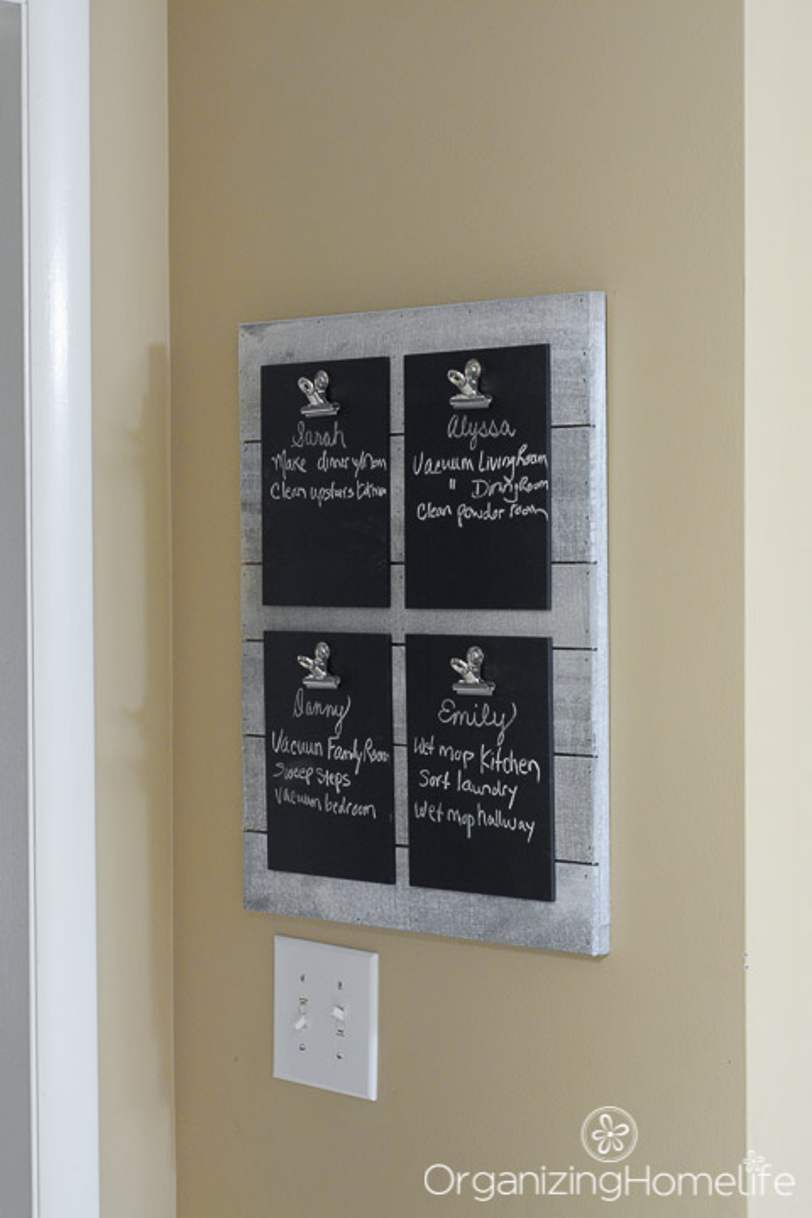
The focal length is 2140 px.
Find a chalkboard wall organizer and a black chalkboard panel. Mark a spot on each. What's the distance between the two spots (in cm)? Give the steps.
Chalkboard wall organizer: at (433, 613), depth ≈ 165.7 cm
Black chalkboard panel: at (481, 767), depth ≈ 162.6 cm
Difference across the image ≈ 12.2 cm
Depth difference = 165.7 − 162.6 = 3.1 cm
Total distance = √(difference across the image² + depth difference²) = √(12.2² + 3.1²) = 12.6 cm
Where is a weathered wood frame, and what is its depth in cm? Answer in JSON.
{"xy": [555, 623], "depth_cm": 160.0}
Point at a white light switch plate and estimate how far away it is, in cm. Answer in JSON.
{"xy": [325, 1017], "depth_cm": 173.3}
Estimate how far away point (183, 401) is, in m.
1.823
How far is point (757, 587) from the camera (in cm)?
155.8
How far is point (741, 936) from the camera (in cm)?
154.3
